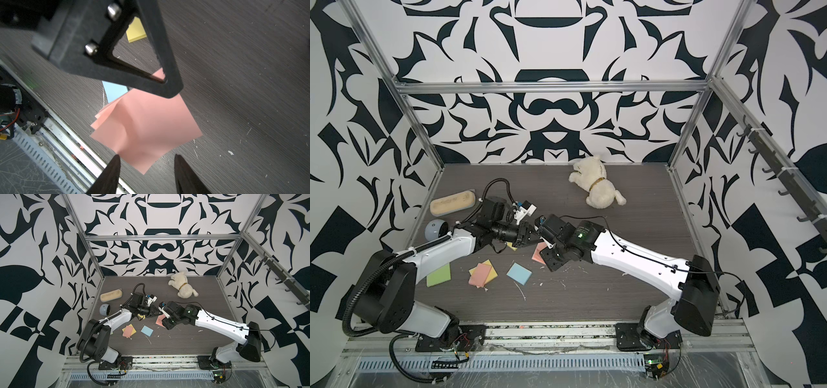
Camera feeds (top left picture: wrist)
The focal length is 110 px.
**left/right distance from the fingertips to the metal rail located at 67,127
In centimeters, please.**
left by 20.6

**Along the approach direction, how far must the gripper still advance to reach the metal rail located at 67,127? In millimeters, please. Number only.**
147

